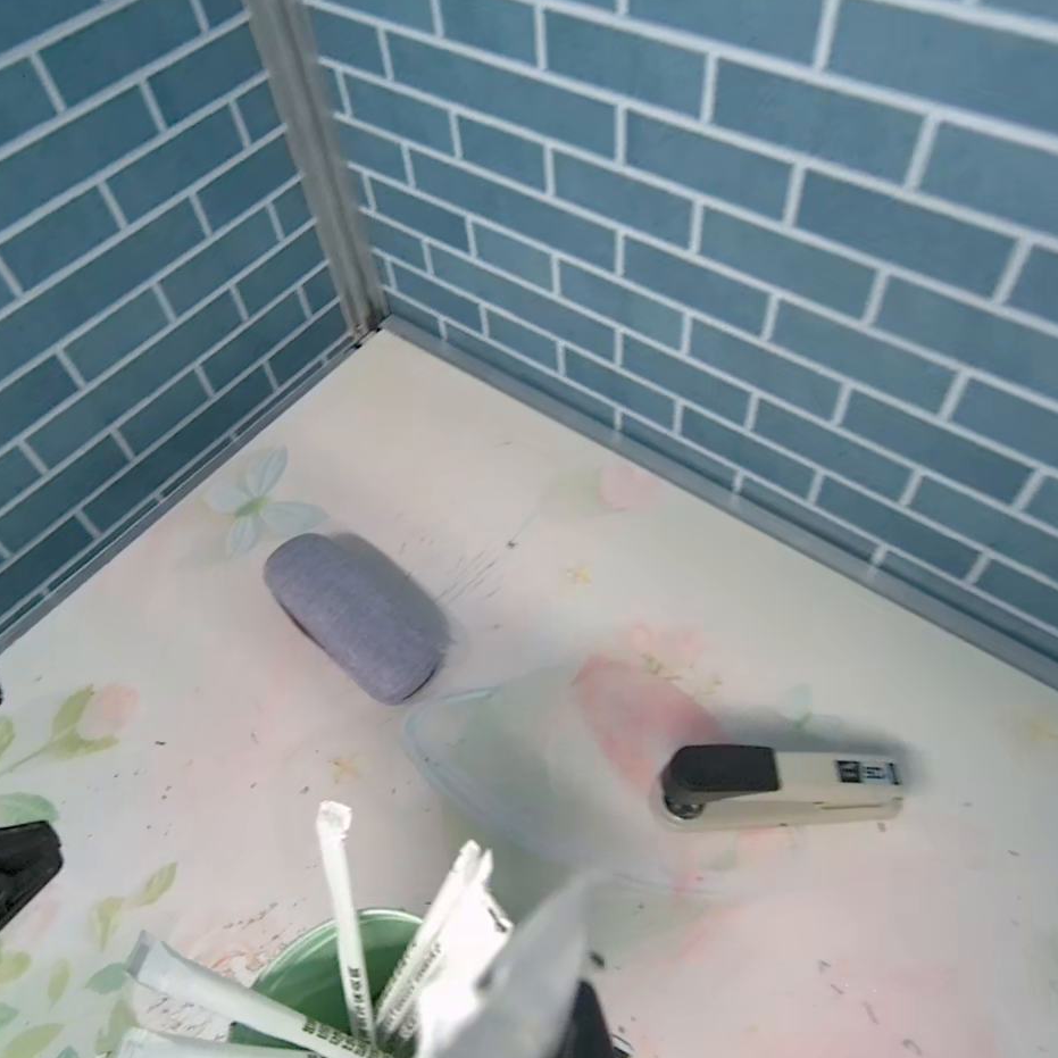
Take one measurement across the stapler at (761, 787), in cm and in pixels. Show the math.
Actual size ≈ 15.0 cm
Edges: (660, 787), (902, 787)
Apparent size = 902 - 660 = 242 px
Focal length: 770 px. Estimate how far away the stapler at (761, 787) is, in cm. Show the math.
Depth = focal length × actual size / apparent size = 770 × 15.0 / 242 = 47.7 cm
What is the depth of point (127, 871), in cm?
50.1
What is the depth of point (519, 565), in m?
0.617
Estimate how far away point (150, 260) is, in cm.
62.3
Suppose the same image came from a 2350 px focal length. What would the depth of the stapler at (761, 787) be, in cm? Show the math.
Depth = focal length × actual size / apparent size = 2350 × 15.0 / 242 = 145.7 cm
